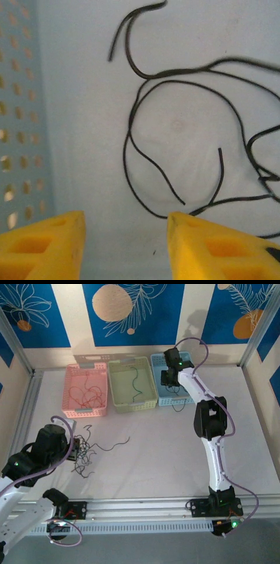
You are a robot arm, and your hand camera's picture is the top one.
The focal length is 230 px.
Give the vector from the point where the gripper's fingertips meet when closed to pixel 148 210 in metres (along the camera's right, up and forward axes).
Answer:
(0.011, -0.016, 0.067)

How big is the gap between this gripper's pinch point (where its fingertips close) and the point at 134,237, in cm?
7.6

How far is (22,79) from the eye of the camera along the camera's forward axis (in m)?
0.14

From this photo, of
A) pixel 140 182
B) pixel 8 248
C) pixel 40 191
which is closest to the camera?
pixel 8 248

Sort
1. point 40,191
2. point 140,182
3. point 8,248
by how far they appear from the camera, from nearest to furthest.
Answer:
point 8,248, point 40,191, point 140,182

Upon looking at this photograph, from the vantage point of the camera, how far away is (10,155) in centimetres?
11.9

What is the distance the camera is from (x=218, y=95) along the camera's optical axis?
0.545ft

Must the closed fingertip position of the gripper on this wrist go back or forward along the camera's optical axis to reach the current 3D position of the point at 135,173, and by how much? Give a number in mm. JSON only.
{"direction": "forward", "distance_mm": 70}

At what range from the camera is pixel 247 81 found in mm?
167

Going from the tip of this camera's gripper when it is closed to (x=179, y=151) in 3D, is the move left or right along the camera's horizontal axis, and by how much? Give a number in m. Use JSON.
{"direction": "right", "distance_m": 0.033}

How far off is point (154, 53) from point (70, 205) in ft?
0.41

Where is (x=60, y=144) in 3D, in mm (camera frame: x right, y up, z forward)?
(-58, -4, 164)

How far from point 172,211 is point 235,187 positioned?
0.05m

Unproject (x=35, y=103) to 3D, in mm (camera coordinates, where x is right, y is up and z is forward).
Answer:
(-71, 25, 152)

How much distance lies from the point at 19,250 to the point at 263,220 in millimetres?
156

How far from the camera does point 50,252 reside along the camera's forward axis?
0.197 ft

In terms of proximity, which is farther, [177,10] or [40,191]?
[177,10]

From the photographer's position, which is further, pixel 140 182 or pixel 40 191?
pixel 140 182

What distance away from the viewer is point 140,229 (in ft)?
0.53

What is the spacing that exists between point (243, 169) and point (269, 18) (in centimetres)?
10.9

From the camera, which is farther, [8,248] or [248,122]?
[248,122]

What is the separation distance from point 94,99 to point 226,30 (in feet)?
0.35

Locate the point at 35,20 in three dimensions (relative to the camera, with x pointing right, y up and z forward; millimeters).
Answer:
(-77, 88, 163)

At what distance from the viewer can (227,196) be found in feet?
0.53

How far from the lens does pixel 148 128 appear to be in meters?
0.17

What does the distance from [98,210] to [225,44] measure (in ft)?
0.49

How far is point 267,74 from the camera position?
16.7 cm
